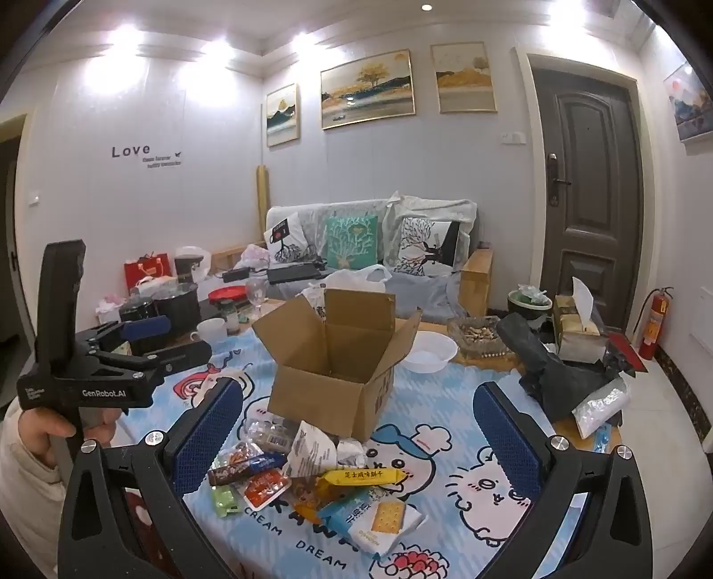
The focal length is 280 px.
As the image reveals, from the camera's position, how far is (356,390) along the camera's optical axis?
329mm

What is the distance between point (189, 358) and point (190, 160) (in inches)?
89.08

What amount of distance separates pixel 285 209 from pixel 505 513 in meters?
2.454

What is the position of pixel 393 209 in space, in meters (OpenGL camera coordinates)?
(0.260, 0.644, -1.782)

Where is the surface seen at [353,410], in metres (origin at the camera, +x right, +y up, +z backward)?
(-0.002, -0.130, -0.316)

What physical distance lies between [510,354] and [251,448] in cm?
56.2

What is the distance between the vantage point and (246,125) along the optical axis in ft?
6.772

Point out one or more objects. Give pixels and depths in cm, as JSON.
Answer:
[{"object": "yellow packet", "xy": [363, 477], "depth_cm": 24.3}, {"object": "white bowl", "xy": [428, 352], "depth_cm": 60.9}, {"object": "cracker packet", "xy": [379, 523], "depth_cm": 21.0}]

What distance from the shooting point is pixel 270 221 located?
7.605 feet

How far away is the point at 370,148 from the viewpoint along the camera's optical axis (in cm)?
182.6

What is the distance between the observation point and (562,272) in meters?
1.605

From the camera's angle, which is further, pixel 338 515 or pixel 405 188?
pixel 405 188

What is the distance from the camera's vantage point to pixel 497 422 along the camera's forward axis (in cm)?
8.7

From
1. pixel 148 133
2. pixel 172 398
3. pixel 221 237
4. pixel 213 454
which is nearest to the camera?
pixel 213 454

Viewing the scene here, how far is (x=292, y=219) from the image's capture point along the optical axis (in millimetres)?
2178

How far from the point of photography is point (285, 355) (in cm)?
40.7

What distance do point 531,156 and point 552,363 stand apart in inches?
64.23

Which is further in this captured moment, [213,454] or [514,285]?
[514,285]
